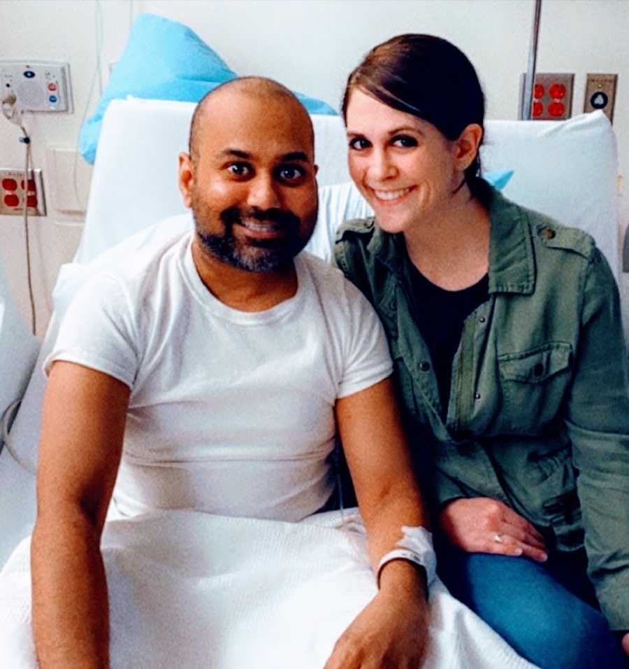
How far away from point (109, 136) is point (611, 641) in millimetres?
1257

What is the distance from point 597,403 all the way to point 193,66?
46.3 inches

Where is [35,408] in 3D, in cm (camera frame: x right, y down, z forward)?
(-45, 12, 135)

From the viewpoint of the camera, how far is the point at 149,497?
1165 millimetres

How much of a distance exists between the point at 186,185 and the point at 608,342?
61cm

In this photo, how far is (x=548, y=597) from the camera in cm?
109

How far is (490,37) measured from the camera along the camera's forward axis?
2041 millimetres

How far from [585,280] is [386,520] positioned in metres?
0.42

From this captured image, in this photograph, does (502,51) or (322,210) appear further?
(502,51)

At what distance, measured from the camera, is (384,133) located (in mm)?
1098

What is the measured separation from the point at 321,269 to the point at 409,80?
290 millimetres

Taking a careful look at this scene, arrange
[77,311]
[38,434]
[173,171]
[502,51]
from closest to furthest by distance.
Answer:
[77,311]
[38,434]
[173,171]
[502,51]

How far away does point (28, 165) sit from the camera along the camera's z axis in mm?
2229

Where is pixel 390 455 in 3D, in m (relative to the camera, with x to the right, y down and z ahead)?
(0.10, 0.17, 1.15)

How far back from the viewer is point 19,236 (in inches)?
91.3

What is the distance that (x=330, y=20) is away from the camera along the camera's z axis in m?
2.05

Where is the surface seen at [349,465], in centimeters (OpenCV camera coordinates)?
(5, 18, 118)

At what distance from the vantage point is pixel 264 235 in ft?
3.46

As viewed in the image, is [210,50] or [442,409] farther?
[210,50]

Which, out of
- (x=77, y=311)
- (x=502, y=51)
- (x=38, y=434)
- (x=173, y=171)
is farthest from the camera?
(x=502, y=51)

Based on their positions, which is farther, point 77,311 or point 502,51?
point 502,51

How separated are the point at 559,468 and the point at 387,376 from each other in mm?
300

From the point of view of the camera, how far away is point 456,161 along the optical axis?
3.75ft
